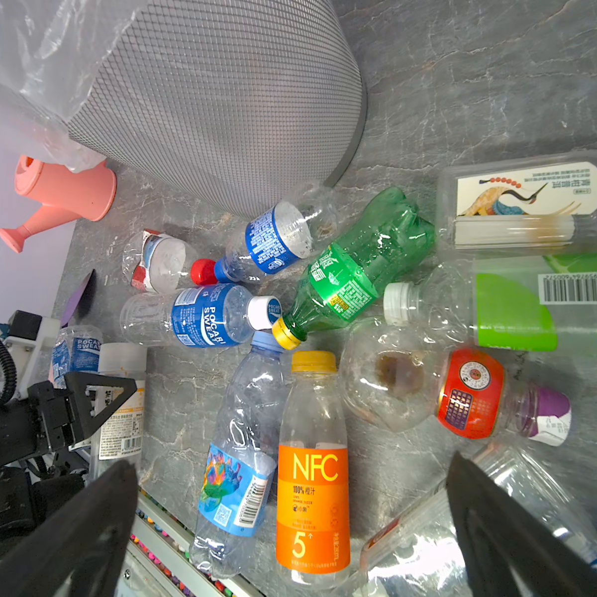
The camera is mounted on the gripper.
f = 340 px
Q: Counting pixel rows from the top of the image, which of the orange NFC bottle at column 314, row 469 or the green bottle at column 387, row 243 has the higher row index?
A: the orange NFC bottle
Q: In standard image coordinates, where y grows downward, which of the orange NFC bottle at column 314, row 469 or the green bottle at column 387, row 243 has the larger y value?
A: the orange NFC bottle
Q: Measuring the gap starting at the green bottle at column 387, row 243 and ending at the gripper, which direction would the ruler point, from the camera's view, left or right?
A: left
